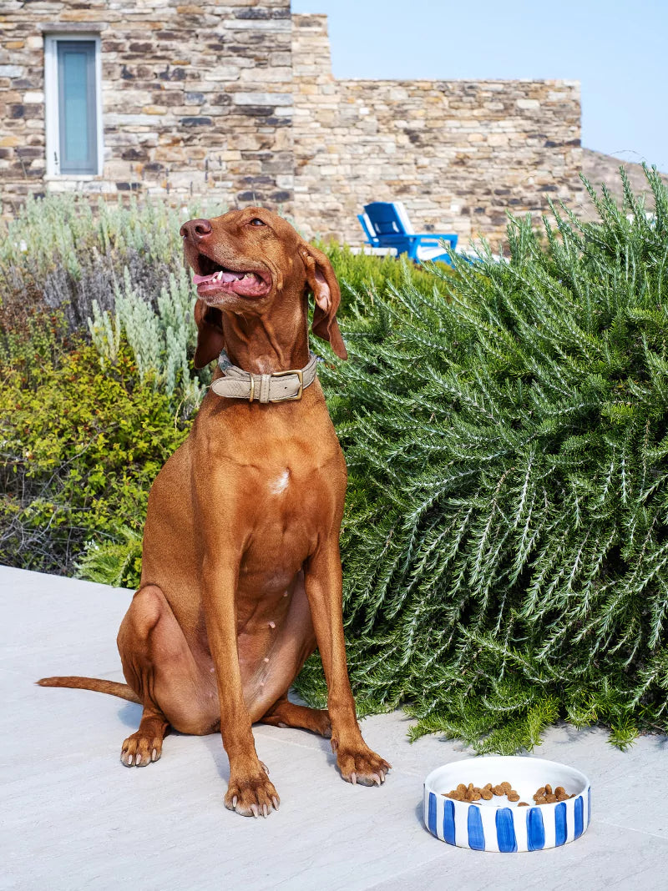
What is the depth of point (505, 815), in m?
2.158
